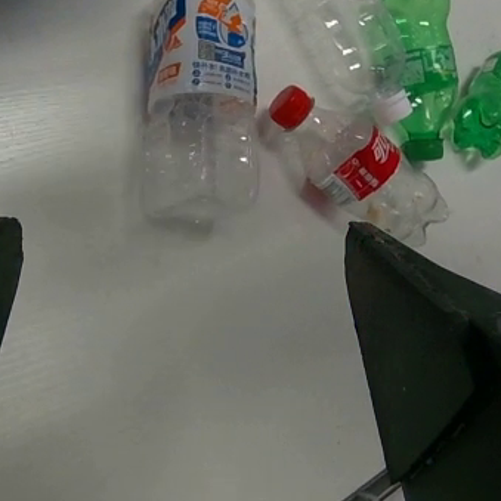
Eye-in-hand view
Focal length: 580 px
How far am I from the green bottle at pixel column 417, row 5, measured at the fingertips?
approx. 421mm

